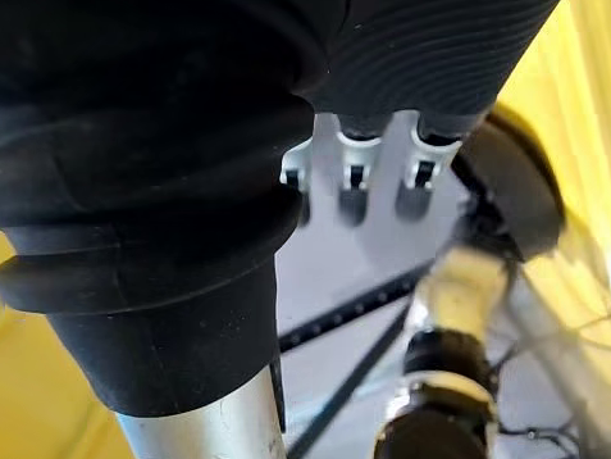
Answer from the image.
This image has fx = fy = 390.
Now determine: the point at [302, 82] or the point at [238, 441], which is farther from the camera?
That's the point at [238, 441].
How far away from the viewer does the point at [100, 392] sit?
About 7.7cm from the camera.
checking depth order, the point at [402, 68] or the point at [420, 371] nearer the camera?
The nearer one is the point at [402, 68].
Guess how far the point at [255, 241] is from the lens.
I'd estimate 6.6cm.
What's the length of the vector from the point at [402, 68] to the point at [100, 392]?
Estimated: 9.2cm.
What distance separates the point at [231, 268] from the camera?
Roughly 6.5cm.
